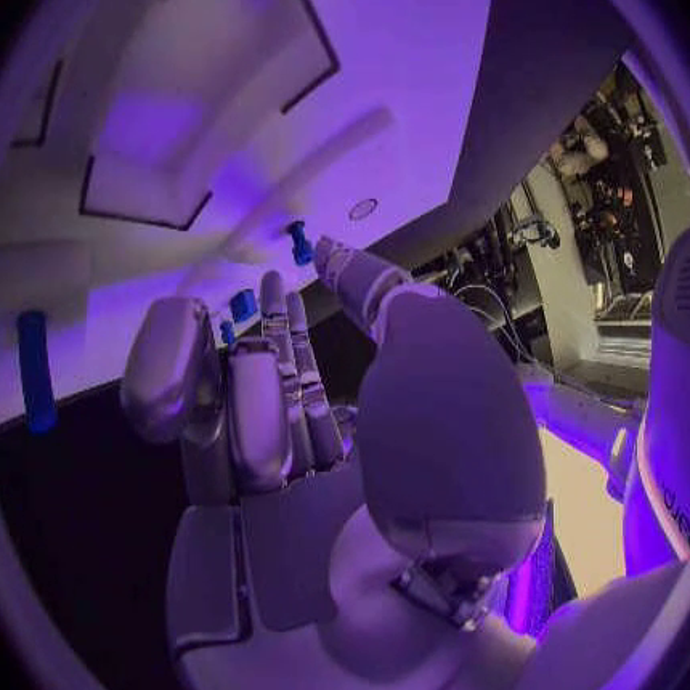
Please report the distance between the lens and the small blue peg at [299, 243]. Answer in inches. Write numbers in words.
Answer:
five inches
Please report the distance between the lens and the point at [390, 164]. Answer in inches. Write numbers in words.
Answer:
four inches
Please report the distance between the lens and the point at [350, 230]. Answer in inches. Write numbers in words.
Answer:
seven inches
Please report the distance between the lens and the point at [255, 320]. Answer in inches. Write numbers in words.
Answer:
twelve inches
Please report the distance between the lens and the point at [241, 178]. Answer in inches. Write numbers in words.
Answer:
three inches
Please report the distance between the lens and the point at [357, 142]. Answer in inches. Write numbers in words.
Answer:
three inches
